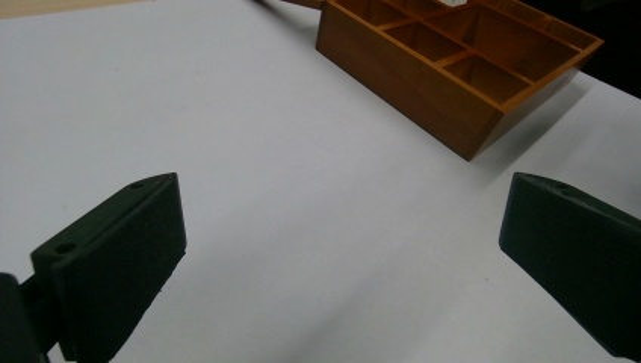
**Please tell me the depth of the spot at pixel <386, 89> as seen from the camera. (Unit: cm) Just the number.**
29.8

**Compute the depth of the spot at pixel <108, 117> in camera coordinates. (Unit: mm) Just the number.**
230

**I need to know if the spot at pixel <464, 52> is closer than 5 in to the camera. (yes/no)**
no

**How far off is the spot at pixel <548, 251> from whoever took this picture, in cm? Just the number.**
7.7

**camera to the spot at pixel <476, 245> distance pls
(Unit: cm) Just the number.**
21.5

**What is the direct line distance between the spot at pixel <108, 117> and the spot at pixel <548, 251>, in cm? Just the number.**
26.3

